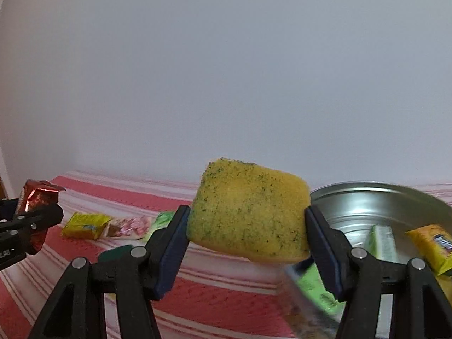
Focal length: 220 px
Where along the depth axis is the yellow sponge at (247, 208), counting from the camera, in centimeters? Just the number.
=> 10
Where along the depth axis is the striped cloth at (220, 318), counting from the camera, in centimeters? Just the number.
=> 16
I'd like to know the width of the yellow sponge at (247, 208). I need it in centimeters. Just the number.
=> 6
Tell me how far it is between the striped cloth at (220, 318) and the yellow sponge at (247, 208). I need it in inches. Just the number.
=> 6
